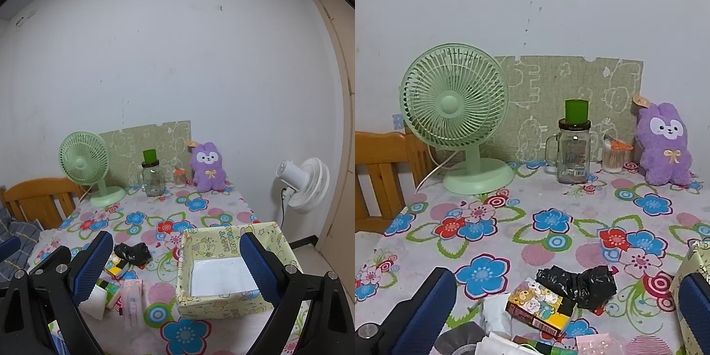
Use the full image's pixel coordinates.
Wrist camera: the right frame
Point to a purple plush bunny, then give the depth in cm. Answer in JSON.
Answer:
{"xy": [665, 144], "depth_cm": 63.5}

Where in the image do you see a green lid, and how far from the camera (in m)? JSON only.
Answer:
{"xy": [577, 112], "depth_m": 0.611}

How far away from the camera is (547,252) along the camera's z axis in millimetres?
453

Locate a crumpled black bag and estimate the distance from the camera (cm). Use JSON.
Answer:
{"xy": [578, 285], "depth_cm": 34.8}

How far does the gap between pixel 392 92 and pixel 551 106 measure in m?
0.449

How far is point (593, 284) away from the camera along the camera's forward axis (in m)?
0.330

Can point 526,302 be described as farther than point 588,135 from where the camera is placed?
No

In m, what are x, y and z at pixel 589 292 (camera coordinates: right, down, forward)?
(0.068, 0.142, 0.334)

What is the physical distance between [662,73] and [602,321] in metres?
0.633

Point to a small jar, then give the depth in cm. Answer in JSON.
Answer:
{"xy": [615, 158], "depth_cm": 69.8}

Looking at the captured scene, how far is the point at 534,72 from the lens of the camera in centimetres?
70.5

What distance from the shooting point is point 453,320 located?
332mm

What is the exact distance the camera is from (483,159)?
757mm

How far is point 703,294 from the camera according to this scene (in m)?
0.084

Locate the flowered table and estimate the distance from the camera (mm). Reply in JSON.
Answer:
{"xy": [544, 200], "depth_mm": 602}

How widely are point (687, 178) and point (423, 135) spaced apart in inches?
23.93

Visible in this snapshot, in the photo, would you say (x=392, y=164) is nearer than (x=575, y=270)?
No

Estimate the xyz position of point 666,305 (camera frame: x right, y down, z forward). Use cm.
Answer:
(17.5, 17.0, 32.9)

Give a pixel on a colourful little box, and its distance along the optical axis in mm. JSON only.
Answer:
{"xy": [537, 307], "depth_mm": 308}

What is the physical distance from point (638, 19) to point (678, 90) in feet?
0.729

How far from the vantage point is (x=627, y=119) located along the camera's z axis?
73.9cm

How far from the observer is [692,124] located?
728 mm
